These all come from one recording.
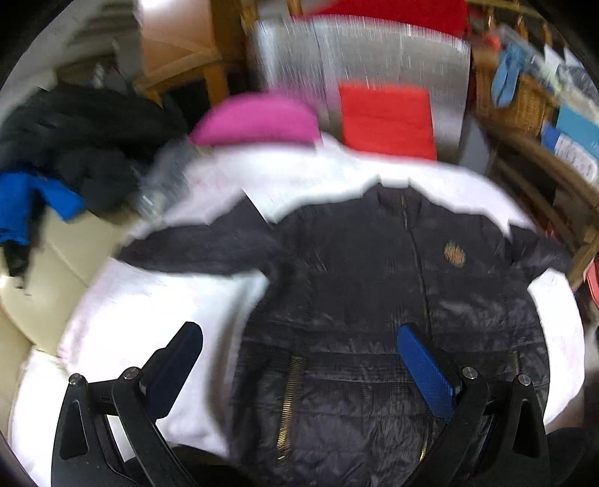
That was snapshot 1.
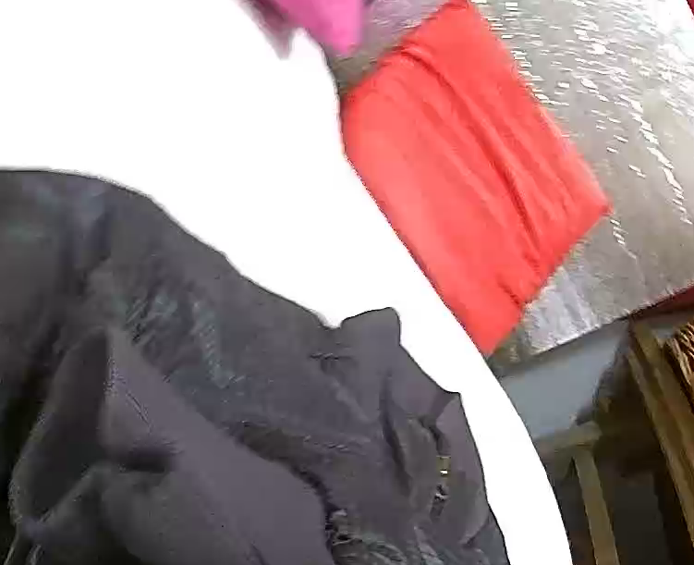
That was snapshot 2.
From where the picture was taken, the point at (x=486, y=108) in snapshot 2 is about 75.7 centimeters away.
